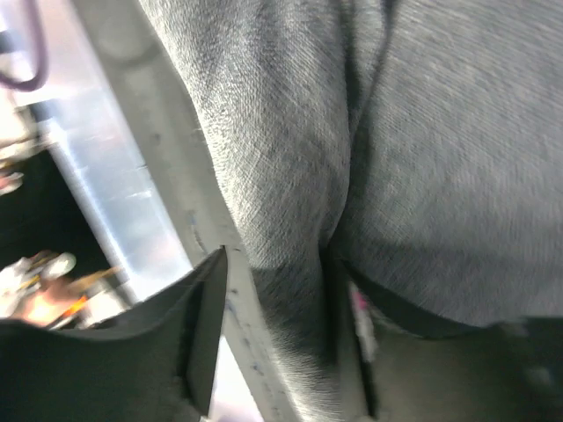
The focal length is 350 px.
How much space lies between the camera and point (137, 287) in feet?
2.074

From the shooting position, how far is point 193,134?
202mm

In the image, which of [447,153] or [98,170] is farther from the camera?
[98,170]

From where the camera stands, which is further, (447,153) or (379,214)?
(379,214)

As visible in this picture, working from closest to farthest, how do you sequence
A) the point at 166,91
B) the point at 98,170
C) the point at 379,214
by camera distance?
the point at 379,214 < the point at 166,91 < the point at 98,170

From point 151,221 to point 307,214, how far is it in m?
0.274

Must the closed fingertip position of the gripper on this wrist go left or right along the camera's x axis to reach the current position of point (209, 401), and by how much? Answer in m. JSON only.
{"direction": "left", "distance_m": 0.020}

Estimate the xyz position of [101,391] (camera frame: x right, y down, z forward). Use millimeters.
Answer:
(-26, 26, 50)

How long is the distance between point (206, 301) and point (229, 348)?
264mm

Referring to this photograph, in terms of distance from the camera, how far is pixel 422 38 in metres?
0.084

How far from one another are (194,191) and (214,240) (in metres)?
0.038

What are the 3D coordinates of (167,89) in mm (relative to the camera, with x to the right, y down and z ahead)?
(-65, -71, 199)

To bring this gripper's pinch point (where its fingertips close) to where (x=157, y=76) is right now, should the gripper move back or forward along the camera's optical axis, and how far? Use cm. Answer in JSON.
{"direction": "forward", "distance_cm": 5.3}

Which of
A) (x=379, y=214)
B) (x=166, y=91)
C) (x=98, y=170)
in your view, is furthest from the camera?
(x=98, y=170)

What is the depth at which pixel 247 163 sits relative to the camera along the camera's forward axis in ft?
0.335

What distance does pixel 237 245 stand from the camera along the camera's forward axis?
0.223m

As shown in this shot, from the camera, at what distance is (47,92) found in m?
0.479

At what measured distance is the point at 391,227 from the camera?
0.116 meters

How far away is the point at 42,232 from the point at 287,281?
960 millimetres

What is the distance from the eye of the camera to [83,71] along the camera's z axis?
0.305 metres

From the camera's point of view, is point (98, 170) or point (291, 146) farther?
point (98, 170)

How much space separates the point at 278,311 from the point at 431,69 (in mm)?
88

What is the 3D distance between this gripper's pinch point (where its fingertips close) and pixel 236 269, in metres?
0.098

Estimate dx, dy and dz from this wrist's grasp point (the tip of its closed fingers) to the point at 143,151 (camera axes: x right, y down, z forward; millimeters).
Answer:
(-105, -68, 121)

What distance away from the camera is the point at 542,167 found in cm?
7.6

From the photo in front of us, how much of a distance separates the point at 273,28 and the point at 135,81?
16.8 centimetres

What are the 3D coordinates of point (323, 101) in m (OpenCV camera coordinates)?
(0.013, -0.032, 0.100)
